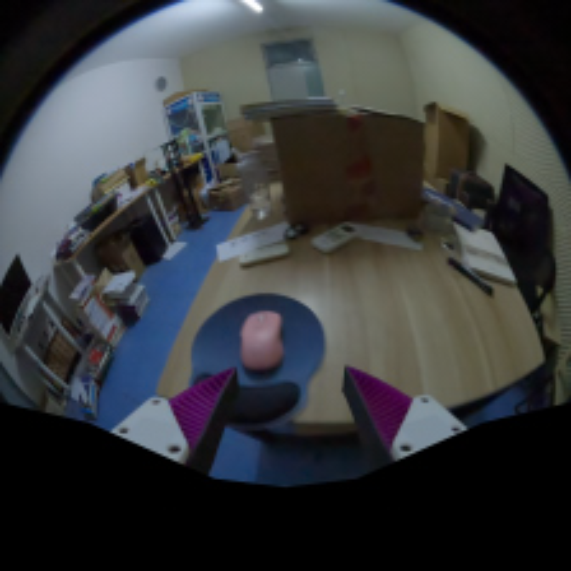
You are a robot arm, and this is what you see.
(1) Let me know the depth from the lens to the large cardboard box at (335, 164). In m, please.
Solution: About 0.486 m from the camera.
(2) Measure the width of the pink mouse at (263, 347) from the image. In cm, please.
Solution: About 5.6 cm across.
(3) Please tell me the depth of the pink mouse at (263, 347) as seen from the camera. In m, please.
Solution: 0.309 m or so.
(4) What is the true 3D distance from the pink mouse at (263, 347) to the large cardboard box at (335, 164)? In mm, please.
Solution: They're about 453 mm apart.
